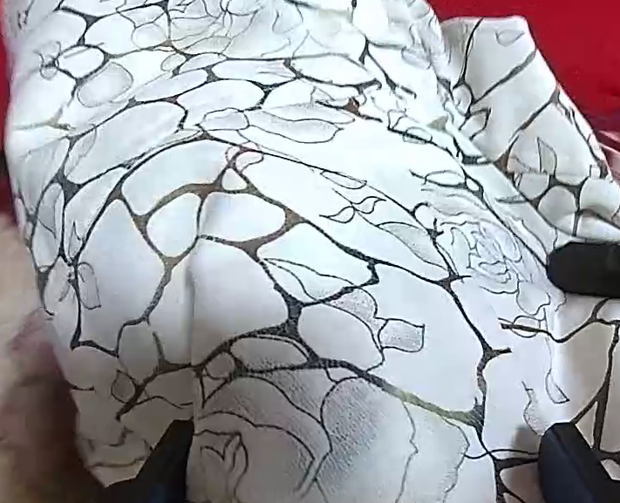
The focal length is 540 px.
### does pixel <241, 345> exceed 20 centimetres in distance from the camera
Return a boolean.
False

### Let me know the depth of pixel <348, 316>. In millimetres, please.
107 millimetres.

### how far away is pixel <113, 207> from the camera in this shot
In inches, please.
4.9 inches.

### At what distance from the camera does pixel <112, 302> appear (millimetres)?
119 millimetres.

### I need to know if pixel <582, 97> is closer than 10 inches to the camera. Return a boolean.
False

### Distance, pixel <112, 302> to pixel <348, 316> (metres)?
0.055 metres.

